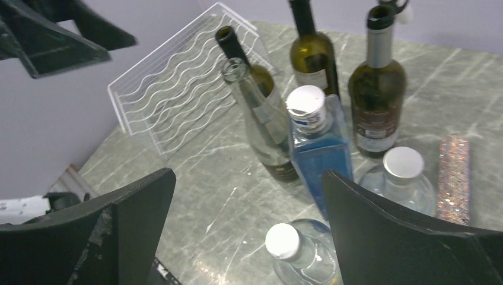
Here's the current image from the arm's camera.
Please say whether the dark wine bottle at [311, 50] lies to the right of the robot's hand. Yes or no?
Yes

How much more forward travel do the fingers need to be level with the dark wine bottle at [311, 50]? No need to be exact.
~28 centimeters

